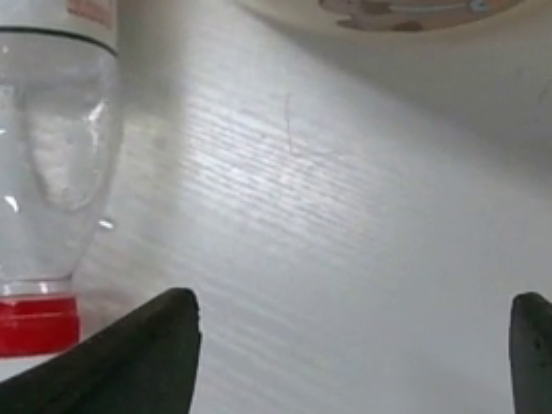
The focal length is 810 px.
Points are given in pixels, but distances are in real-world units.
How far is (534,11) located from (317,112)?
0.282 feet

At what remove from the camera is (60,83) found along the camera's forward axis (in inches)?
10.62

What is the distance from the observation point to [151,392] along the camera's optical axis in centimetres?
12.4

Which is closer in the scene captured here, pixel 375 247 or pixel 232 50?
pixel 375 247

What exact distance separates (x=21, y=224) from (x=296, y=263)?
0.092m

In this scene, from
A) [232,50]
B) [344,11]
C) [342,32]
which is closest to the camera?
[344,11]

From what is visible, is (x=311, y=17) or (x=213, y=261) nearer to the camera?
(x=311, y=17)

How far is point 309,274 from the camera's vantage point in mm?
290

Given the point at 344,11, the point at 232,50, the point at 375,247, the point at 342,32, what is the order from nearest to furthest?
the point at 344,11
the point at 342,32
the point at 375,247
the point at 232,50

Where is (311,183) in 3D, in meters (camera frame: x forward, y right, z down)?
(0.294, 0.013, -0.009)

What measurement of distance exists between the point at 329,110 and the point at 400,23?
0.058 meters

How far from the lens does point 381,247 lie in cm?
28.5

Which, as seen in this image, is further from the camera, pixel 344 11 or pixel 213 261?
pixel 213 261

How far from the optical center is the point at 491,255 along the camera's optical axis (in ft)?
0.901

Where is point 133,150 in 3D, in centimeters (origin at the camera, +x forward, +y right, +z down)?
(31.3, -5.2, -2.1)

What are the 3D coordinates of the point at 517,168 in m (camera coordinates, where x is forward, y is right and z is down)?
(0.276, 0.084, -0.013)

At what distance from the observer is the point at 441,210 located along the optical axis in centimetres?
28.1

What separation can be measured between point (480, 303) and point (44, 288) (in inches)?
5.72

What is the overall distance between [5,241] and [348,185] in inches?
4.54

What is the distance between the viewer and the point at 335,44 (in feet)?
0.975

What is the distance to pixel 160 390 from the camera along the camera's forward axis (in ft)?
0.425

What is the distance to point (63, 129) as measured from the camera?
0.890 ft

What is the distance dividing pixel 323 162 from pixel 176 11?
8.2cm
